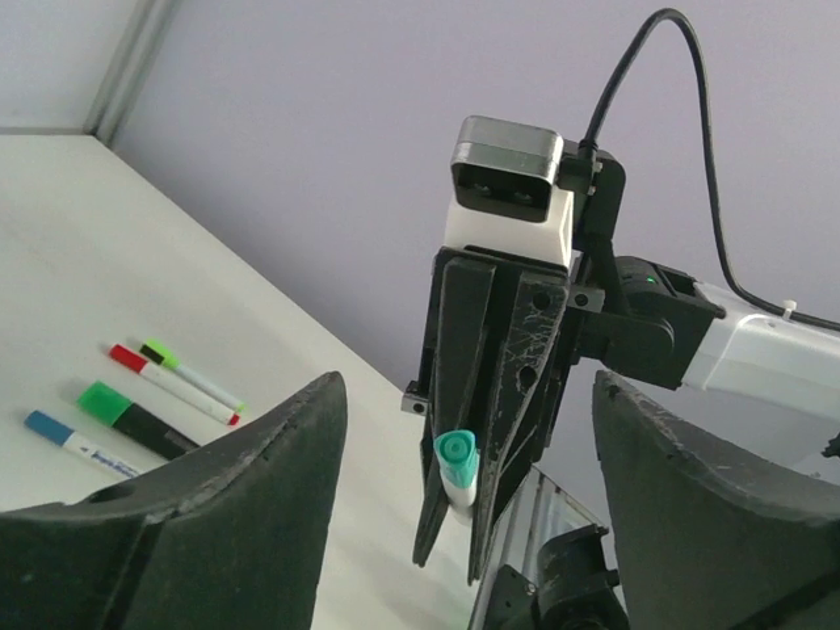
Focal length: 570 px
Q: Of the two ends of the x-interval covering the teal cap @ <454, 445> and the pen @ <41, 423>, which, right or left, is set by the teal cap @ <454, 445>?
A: right
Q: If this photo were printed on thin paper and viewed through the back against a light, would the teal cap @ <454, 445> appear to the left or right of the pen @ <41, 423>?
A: left
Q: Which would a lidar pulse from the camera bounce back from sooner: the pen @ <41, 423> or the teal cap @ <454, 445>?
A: the teal cap
